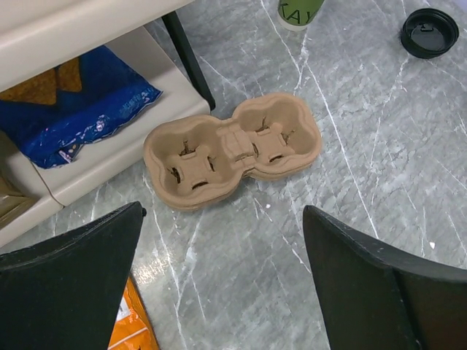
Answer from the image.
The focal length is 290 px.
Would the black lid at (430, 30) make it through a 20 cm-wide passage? Yes.
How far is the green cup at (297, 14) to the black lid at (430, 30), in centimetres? 26.2 cm.
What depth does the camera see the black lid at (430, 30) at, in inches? 20.4 in.
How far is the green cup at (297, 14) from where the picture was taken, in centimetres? 46.5 cm.
